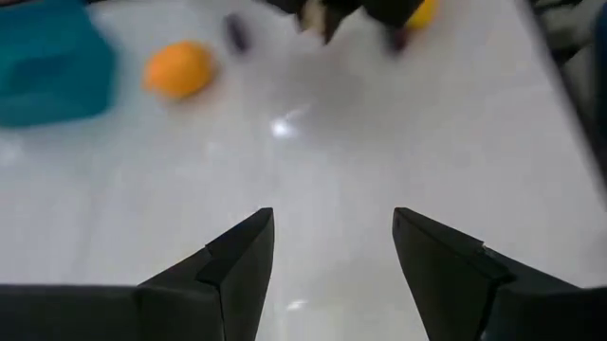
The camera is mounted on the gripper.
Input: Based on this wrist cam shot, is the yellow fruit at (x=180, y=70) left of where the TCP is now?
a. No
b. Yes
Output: b. Yes
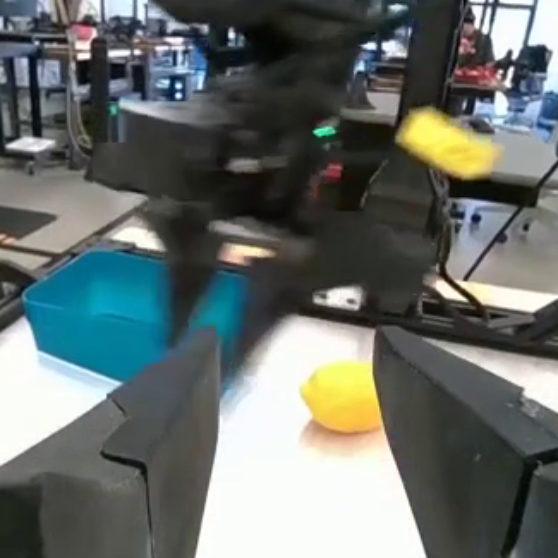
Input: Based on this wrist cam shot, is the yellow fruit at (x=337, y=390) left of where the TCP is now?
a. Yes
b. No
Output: b. No
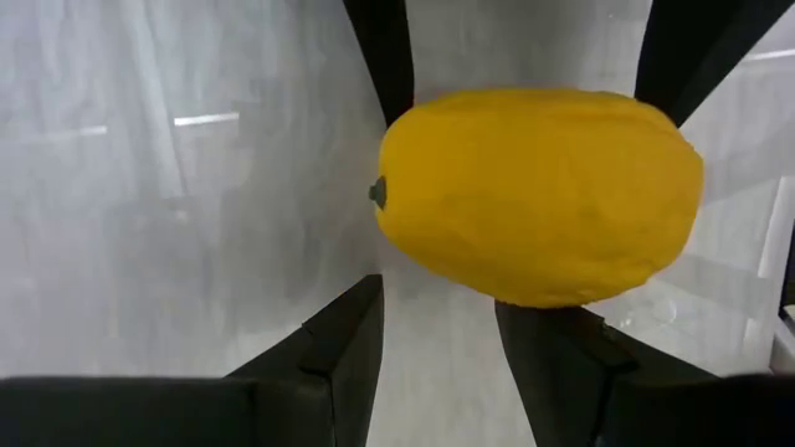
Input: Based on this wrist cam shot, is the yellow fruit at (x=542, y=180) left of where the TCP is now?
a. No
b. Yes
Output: a. No
